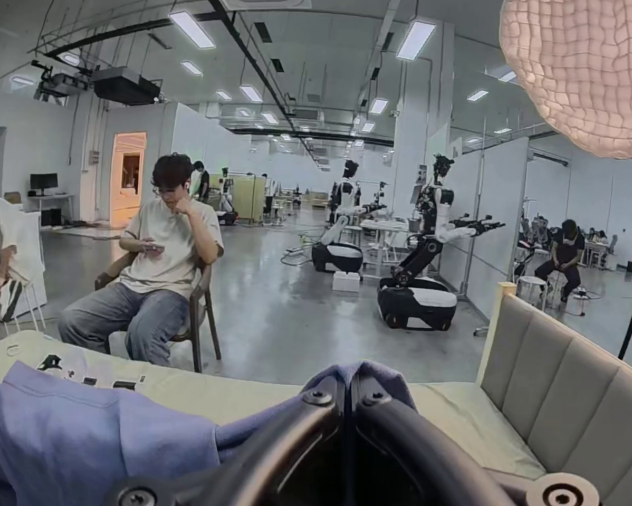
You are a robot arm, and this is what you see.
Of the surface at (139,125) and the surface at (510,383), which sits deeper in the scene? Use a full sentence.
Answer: Between the surface at (139,125) and the surface at (510,383), the greater distance from the camera belongs to the surface at (139,125).
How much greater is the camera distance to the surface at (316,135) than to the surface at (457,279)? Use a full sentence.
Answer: Depth-wise, the surface at (316,135) exceeds the surface at (457,279) by 351cm.
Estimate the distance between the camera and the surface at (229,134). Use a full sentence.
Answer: The camera sees the surface at (229,134) at a depth of 716cm.
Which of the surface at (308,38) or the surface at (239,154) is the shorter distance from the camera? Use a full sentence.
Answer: Between the surface at (239,154) and the surface at (308,38), the nearer to the camera turns out to be the surface at (308,38).
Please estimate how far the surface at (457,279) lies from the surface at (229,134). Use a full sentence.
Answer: The Euclidean distance from the surface at (457,279) to the surface at (229,134) measures 643cm.
